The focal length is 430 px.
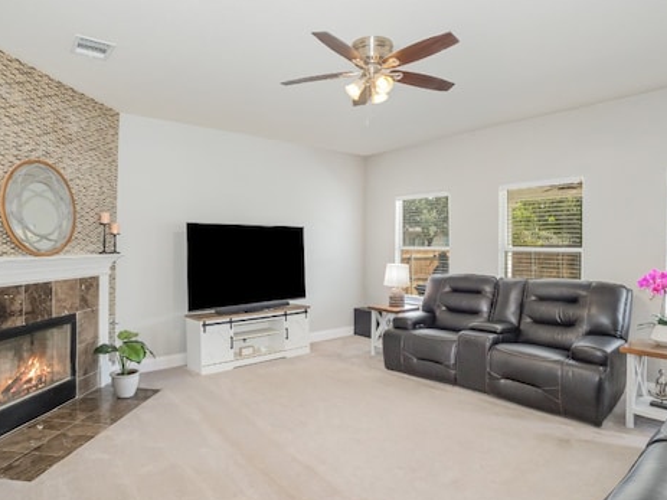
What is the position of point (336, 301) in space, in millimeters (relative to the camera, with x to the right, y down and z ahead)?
(32, 768, 6409)

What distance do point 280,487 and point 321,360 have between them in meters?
2.67

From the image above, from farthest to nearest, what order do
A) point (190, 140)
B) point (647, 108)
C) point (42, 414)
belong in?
point (190, 140), point (647, 108), point (42, 414)

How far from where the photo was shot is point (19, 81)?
123 inches

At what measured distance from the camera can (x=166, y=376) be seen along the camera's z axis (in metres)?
4.41

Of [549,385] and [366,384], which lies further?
[366,384]

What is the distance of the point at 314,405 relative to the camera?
3672mm

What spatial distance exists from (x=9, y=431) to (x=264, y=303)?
2.75 meters

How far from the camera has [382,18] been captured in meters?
2.58

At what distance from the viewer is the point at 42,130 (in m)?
3.38

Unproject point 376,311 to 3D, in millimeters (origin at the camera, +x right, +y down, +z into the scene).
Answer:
(528, 771, 5412)

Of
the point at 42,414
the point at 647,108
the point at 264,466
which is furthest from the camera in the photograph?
the point at 647,108

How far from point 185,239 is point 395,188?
307 centimetres

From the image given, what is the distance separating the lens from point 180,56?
3049 mm

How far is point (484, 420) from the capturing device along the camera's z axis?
11.2 ft

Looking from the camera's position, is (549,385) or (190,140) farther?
(190,140)

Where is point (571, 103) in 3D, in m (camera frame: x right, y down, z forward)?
(2.29, -1.42, 4.29)

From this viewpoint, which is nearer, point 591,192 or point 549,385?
point 549,385

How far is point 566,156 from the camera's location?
4.58 metres

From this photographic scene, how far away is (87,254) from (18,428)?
4.92 ft

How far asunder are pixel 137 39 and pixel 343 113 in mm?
2177

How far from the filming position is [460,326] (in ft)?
15.1

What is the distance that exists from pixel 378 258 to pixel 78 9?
16.3ft
